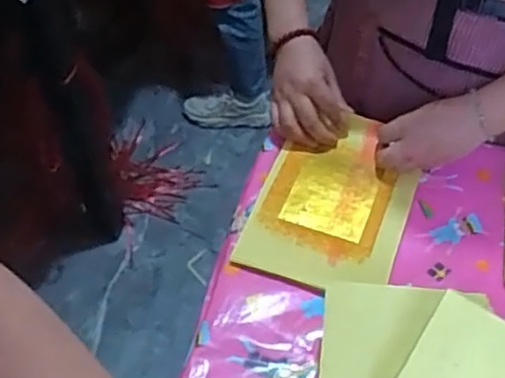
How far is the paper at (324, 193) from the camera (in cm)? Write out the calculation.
Edges: (357, 115), (305, 284)
Actual size ~ 19.6 cm
Size in the image = sqrt((357 - 305)**2 + (284 - 115)**2) = 177 px
Focal length ~ 670 px
Depth = focal length * actual size / size in the image = 670 * 19.6 / 177 = 74.2 cm
